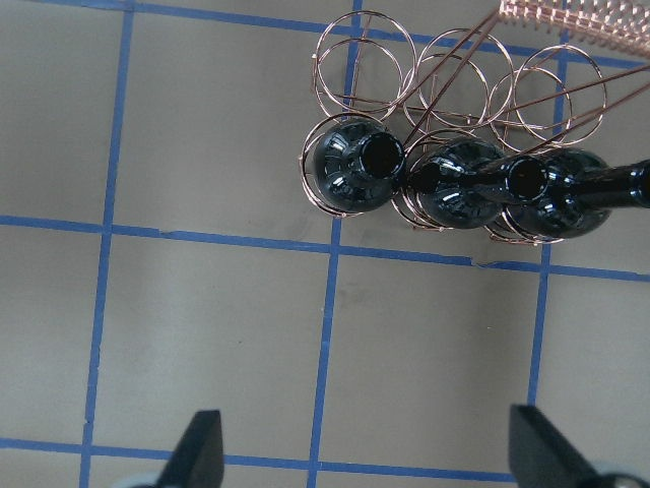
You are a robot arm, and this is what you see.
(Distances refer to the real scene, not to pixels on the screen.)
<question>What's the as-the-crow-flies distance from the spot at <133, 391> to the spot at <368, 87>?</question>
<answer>Roughly 415 mm</answer>
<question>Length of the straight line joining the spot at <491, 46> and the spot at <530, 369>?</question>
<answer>Roughly 363 mm</answer>
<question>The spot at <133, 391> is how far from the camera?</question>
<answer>Roughly 503 mm</answer>
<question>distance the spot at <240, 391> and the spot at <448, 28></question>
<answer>Roughly 458 mm</answer>
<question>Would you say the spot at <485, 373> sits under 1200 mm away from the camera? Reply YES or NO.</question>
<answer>YES</answer>
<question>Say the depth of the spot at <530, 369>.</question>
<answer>Roughly 526 mm</answer>
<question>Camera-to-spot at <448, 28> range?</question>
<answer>Roughly 518 mm</answer>
